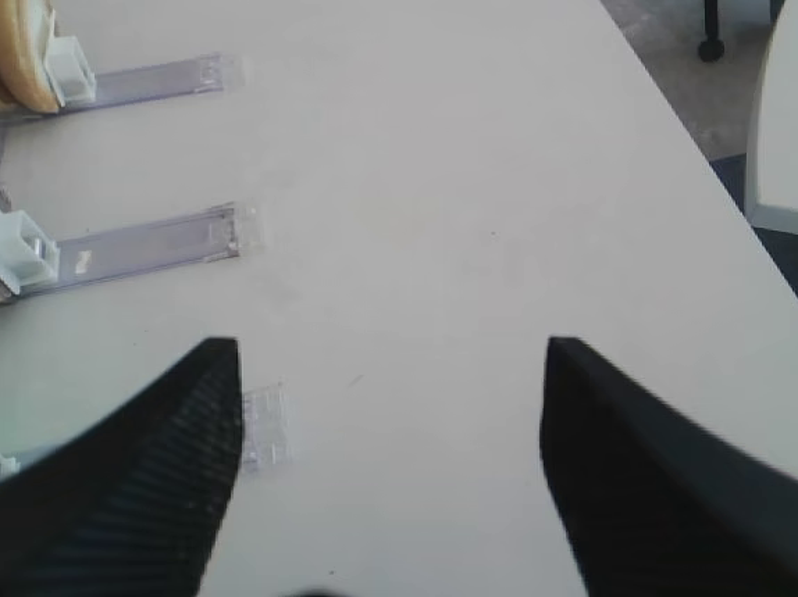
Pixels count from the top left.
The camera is 311mm above the table.
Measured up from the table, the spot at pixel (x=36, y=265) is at 16mm.
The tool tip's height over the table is 198mm.
